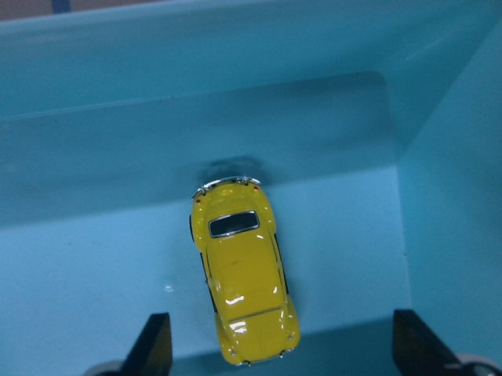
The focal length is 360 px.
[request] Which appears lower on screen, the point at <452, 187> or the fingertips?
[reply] The fingertips.
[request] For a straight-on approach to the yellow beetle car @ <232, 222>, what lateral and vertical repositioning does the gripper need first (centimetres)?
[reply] Left by 2.2 centimeters and up by 3.6 centimeters.
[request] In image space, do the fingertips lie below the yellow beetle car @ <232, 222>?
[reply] Yes.
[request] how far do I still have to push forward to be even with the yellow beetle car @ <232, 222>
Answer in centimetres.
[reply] 3.6 centimeters.
